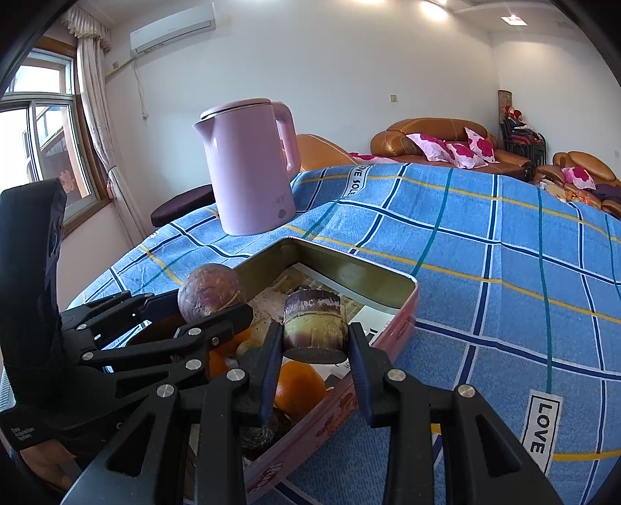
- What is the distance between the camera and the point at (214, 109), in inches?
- 10.6 in
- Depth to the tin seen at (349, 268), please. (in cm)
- 20.7 cm
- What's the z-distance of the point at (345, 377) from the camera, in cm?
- 11.2 cm
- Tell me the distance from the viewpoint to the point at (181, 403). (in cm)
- 6.2 cm
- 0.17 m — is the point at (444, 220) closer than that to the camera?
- no
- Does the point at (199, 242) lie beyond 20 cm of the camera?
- yes
